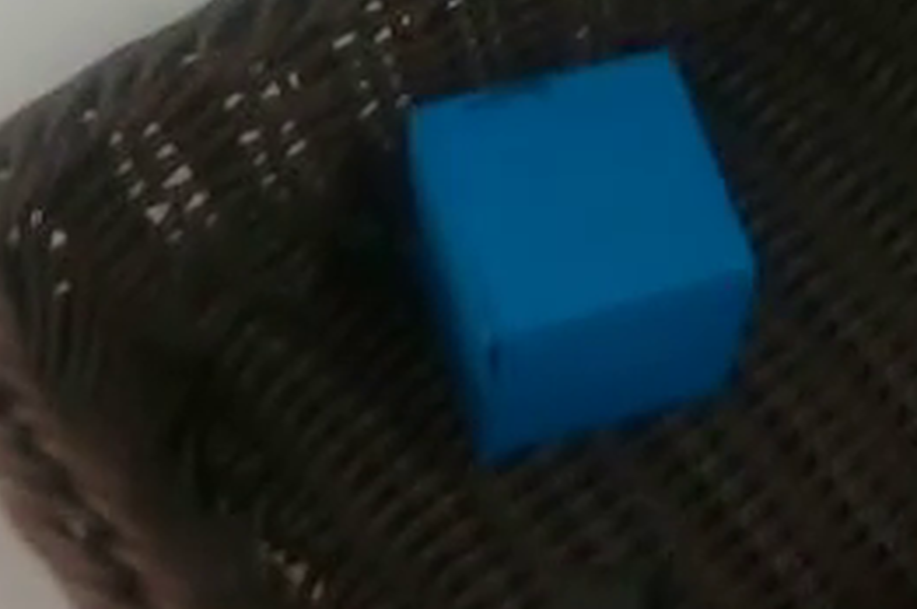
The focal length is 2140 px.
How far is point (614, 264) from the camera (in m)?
0.370
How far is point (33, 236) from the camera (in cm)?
36.4
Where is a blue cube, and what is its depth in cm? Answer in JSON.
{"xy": [579, 218], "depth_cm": 37.3}
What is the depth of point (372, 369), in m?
0.411
